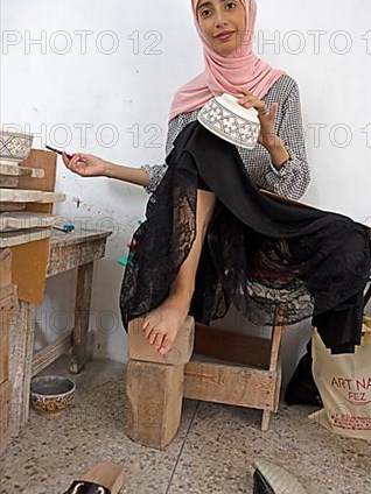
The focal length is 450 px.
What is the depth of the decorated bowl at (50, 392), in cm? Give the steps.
Endpoints: (29, 394), (74, 393)
Real size ≈ 10.1 cm
Size in pixels = √((74 - 29)² + (394 - 393)²) = 45 px
Depth = focal length × real size / size in pixels = 450 × 10.1 / 45 = 101.0 cm
